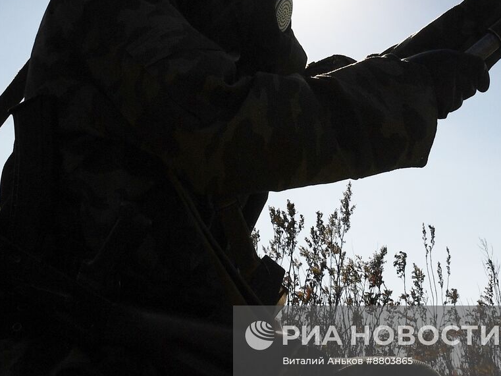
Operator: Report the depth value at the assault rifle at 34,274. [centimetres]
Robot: 102.2
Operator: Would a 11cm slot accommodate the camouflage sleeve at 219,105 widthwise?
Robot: no
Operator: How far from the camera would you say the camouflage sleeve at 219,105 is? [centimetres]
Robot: 102.1
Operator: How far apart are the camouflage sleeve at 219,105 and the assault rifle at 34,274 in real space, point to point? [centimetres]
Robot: 31.6
